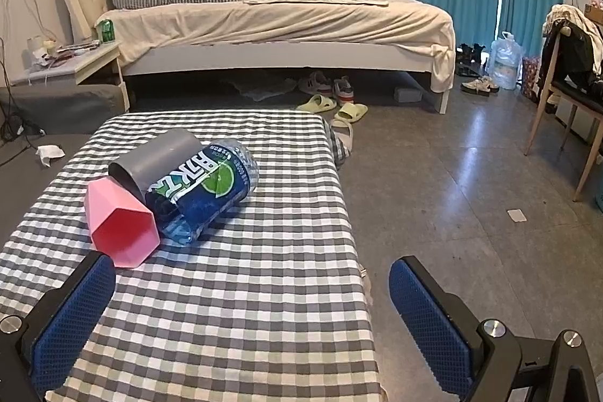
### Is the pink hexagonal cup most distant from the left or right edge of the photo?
right

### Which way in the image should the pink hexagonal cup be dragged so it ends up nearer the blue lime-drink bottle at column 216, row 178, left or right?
right

